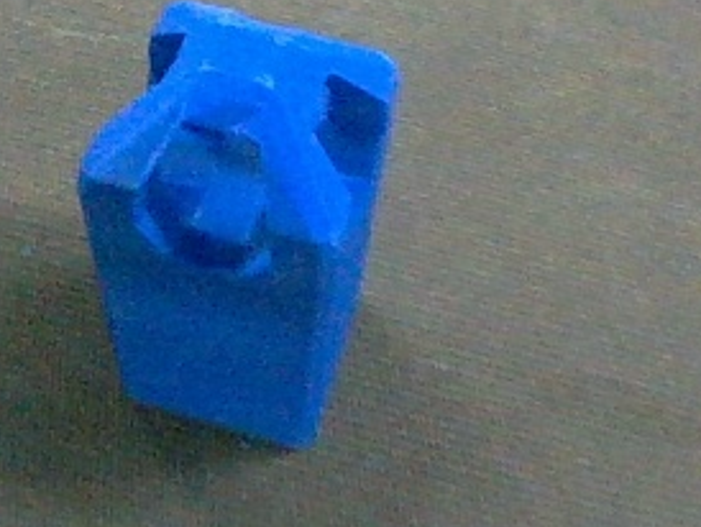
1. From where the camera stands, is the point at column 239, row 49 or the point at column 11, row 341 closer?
the point at column 239, row 49
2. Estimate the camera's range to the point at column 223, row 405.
8.6 inches
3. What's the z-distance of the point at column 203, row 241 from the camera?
6.9 inches
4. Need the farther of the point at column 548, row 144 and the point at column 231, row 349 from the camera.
the point at column 548, row 144
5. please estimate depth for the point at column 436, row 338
9.9 inches
